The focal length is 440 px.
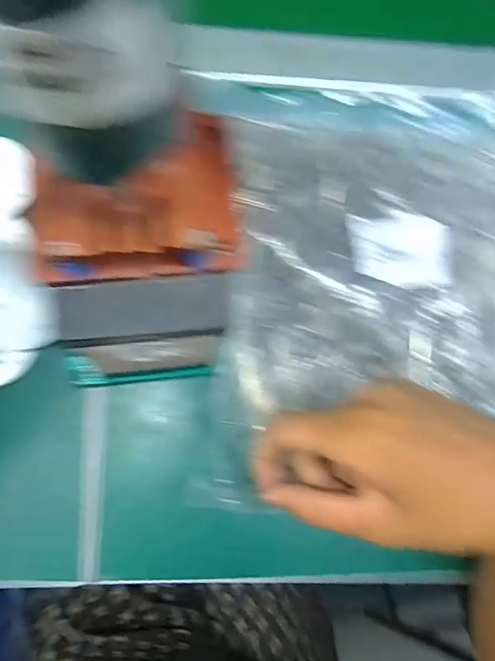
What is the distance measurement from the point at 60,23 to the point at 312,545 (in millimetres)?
299

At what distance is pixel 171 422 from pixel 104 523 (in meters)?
0.08

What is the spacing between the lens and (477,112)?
0.34 metres

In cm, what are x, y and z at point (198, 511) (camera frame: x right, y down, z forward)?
(-3.3, 12.3, 28.9)

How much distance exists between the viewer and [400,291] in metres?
0.28

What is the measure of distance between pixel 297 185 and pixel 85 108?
0.21 meters

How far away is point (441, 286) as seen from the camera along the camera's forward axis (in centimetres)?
27.4

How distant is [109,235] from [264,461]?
0.13 meters

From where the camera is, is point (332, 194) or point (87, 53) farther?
point (332, 194)

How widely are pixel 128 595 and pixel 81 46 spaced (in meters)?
0.38

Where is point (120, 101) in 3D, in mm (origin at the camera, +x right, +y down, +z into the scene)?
(-27, -49, 98)

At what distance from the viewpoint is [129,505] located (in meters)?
0.28

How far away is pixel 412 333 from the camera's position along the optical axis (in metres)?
0.29

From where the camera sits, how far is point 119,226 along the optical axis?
0.647 ft

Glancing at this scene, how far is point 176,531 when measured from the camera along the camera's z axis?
283 millimetres

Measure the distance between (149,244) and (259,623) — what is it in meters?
0.37

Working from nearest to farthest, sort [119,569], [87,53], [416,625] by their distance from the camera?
[87,53] → [119,569] → [416,625]

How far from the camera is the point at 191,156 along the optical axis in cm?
21.0

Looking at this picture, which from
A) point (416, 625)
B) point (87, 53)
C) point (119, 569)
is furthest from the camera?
point (416, 625)

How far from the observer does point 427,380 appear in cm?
28.7

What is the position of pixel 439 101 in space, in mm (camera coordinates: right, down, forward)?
(137, -162, 334)

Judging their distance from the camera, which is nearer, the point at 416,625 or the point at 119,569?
the point at 119,569

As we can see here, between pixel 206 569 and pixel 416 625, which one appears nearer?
pixel 206 569
